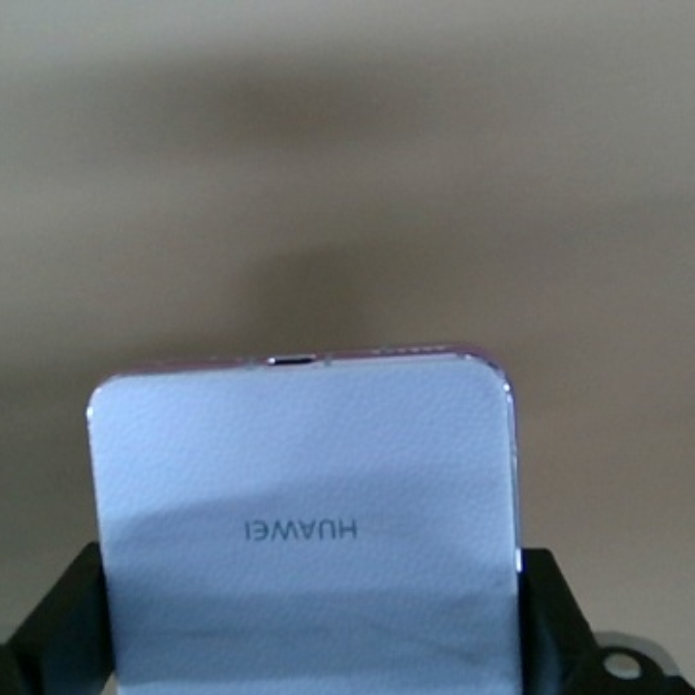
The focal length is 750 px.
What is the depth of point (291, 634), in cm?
12.9
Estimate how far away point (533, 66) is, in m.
0.231
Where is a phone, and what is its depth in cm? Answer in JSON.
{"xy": [310, 512], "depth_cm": 12.7}
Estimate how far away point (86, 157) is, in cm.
22.1
